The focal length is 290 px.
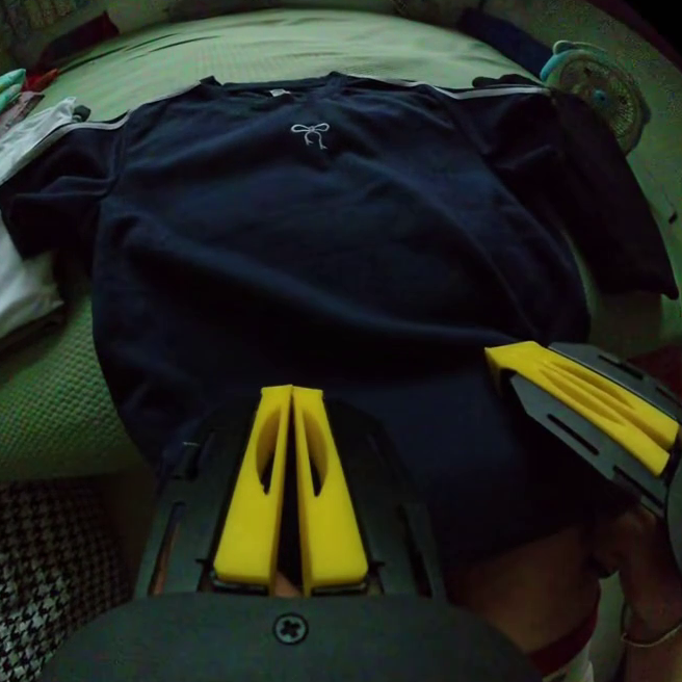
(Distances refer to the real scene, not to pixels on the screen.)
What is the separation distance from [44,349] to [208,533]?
22.2cm

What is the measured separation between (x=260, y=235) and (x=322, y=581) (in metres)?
0.21

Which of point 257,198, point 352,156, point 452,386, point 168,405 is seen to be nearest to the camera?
point 168,405

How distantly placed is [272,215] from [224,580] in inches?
8.73

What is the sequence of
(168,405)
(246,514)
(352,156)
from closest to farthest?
(246,514)
(168,405)
(352,156)

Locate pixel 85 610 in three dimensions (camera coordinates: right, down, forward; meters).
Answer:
(-0.413, 0.420, 0.206)

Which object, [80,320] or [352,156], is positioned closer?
[80,320]

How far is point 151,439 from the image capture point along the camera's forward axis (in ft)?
0.50

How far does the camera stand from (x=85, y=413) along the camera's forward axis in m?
0.15

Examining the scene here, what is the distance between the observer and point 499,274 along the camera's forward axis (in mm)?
213

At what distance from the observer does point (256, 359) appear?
0.17 meters

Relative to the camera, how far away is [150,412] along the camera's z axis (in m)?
0.15

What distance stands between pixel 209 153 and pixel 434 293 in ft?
0.73

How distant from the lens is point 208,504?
62mm

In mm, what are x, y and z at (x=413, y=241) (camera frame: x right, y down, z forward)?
(55, -75, 216)

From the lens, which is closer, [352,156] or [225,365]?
[225,365]

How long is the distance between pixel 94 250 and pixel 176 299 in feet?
0.27

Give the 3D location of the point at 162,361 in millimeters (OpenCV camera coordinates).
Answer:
(-110, 8, 160)

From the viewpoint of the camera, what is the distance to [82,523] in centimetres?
29.8

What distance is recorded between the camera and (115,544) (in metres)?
0.36

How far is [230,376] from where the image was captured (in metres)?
0.17

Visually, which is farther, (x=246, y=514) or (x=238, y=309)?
(x=238, y=309)

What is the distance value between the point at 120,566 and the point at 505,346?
70.4 centimetres
